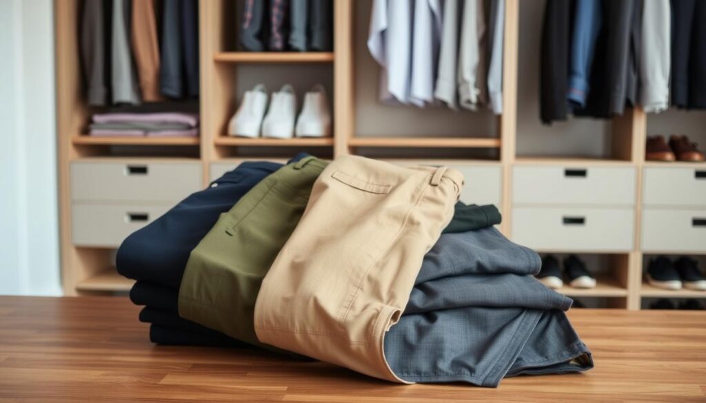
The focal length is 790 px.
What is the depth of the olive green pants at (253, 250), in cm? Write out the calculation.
Edge pixels: (305, 156), (240, 340)
True size across the view ≈ 25.1 cm
Apparent size = √((305 − 240)² + (340 − 156)²) = 195 px
Depth = focal length × true size ÷ apparent size = 790 × 25.1 ÷ 195 = 101.7 cm
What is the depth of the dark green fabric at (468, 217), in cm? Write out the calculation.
Edge pixels: (447, 225), (501, 222)
True size across the view ≈ 7.8 cm
Apparent size = √((501 − 447)² + (225 − 222)²) = 54 px
Depth = focal length × true size ÷ apparent size = 790 × 7.8 ÷ 54 = 114.1 cm
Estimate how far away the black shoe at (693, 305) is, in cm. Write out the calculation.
Edge pixels: (678, 304), (705, 305)
True size across the view ≈ 12.0 cm
Apparent size = √((705 − 678)² + (305 − 304)²) = 27 px
Depth = focal length × true size ÷ apparent size = 790 × 12.0 ÷ 27 = 351.1 cm
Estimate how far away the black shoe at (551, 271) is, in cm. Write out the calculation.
Edge pixels: (550, 254), (550, 288)
True size across the view ≈ 14.2 cm
Apparent size = 288 − 254 = 34 px
Depth = focal length × true size ÷ apparent size = 790 × 14.2 ÷ 34 = 329.9 cm
